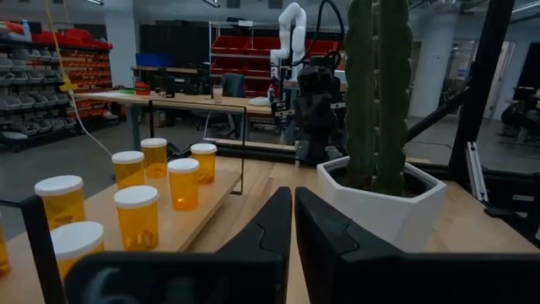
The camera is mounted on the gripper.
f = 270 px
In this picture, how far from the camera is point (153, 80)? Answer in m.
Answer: 2.673m
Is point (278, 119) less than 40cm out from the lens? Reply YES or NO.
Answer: NO
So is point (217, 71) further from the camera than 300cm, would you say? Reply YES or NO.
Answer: YES
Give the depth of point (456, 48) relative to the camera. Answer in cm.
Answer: 439.6cm
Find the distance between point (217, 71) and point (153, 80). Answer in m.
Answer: 2.097m
